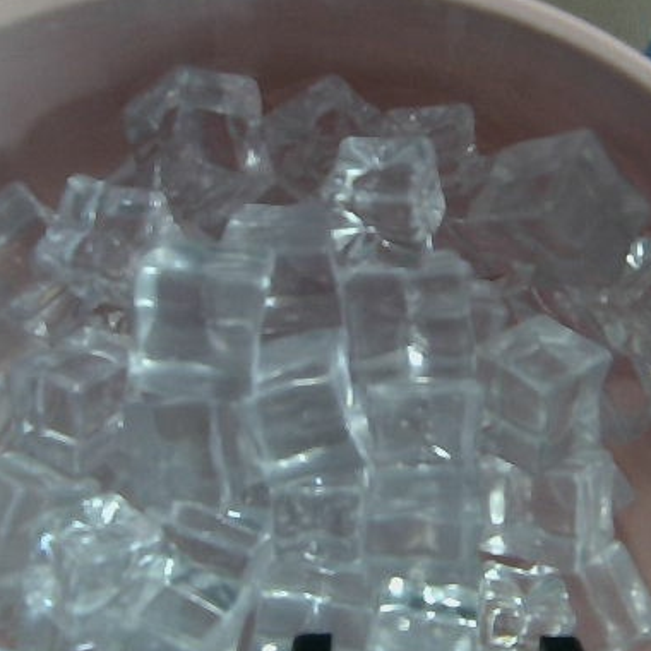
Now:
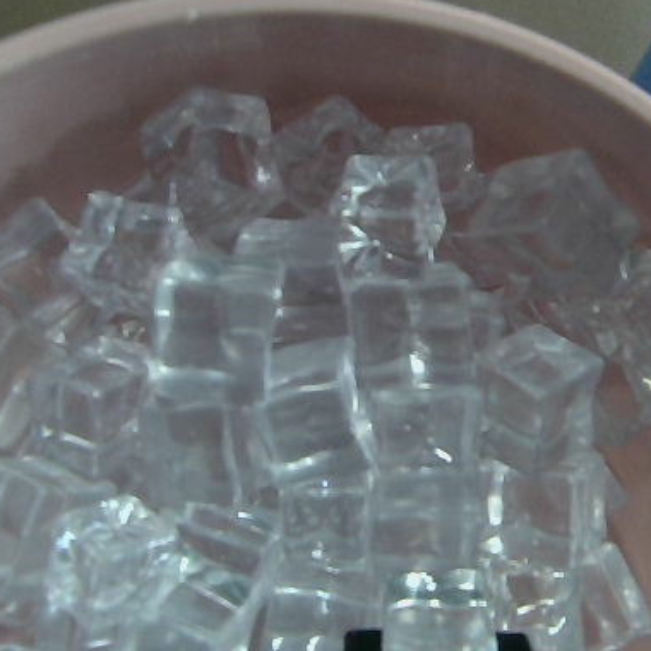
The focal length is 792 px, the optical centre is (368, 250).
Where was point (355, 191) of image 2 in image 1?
[349, 174]
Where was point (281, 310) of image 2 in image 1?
[272, 301]
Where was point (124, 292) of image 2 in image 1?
[105, 281]
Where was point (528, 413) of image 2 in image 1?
[532, 409]
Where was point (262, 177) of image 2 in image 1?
[252, 160]
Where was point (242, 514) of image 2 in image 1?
[231, 513]
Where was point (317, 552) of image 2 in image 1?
[310, 553]
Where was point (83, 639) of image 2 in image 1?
[66, 643]
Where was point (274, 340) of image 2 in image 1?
[264, 331]
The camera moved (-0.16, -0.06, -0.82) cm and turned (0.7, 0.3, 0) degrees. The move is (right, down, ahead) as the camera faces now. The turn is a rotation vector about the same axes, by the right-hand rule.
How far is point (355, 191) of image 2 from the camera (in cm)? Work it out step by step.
Match in image 1: (349, 174)
Lens distortion: small
Corrected for the turn = (349, 174) rotated by (-0.7, -0.3, 0) degrees = (345, 184)
Disparity in x = 345 − 355 = -10 px
Pixels from centre = 345 − 368 = -23 px
Depth = (focal length × move right − pixels from centre × move ahead) ÷ disparity = (792 × (-0.16) − (-23) × (-0.82)) ÷ (-10) = (-126.72 − 18.86) ÷ (-10) = -145.58 ÷ (-10) = 14.6 cm
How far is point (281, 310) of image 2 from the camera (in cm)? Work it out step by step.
Match in image 1: (272, 301)
Lens distortion: small
Corrected for the turn = (272, 301) rotated by (-0.7, -0.3, 0) degrees = (268, 311)
Disparity in x = 268 − 281 = -13 px
Pixels from centre = 268 − 368 = -100 px
Depth = (focal length × move right − pixels from centre × move ahead) ÷ disparity = (792 × (-0.16) − (-100) × (-0.82)) ÷ (-13) = (-126.72 − 82) ÷ (-13) = -208.72 ÷ (-13) = 16.1 cm
